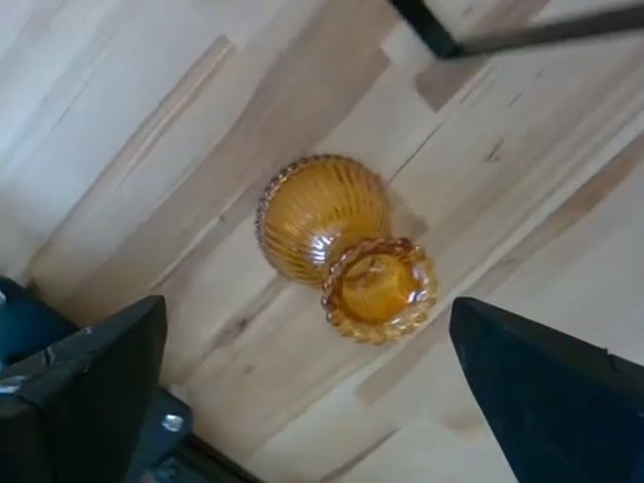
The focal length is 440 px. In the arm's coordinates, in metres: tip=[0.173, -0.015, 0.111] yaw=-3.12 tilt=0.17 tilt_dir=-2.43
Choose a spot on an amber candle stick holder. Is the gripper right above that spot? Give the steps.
Amber candle stick holder: pixel (370, 277)
Spot straight below the gripper: (261, 233)
Gap right in the picture ≈ 0.029 m
Gap up in the picture ≈ -0.001 m
Picture right, in the arm's axes = (cos(yaw), sin(yaw)) = (cos(-3.12), sin(-3.12)) = (-1.000, -0.022)
Picture up, in the arm's axes = (-sin(yaw), cos(yaw)) = (0.022, -1.000)
Move = gap right × picture right + gap up × picture up = 0.029 × (-1.000, -0.022) + (-0.001) × (0.022, -1.000) = (-0.029, 0.000) m
New position = tip + move = (0.173, -0.015) + (-0.029, 0.000) = (0.144, -0.015) m
Length of the move = √((-0.029)² + 0.000²) = 0.029 m
Lined up (within 0.02 m)? 0.029 ≥ 0.02, so no
